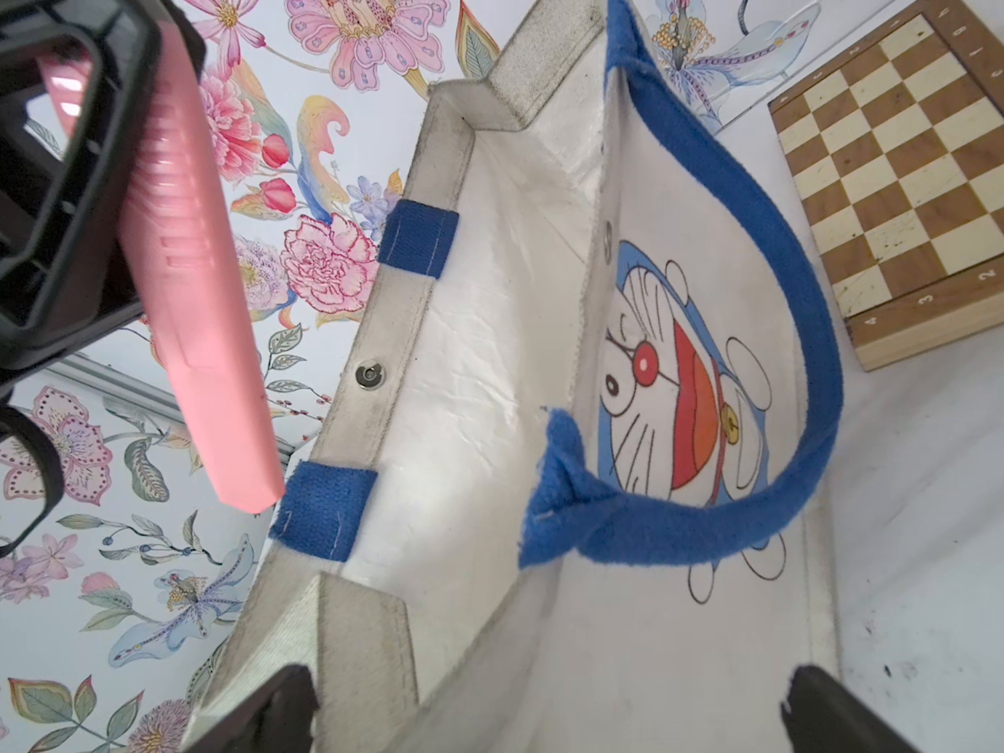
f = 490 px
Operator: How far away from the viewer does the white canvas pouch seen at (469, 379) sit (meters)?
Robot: 0.269
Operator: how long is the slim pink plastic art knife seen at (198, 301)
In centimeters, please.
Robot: 11.8
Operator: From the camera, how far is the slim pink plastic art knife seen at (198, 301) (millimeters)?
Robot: 146
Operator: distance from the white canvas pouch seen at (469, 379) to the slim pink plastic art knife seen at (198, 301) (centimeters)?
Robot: 13.8
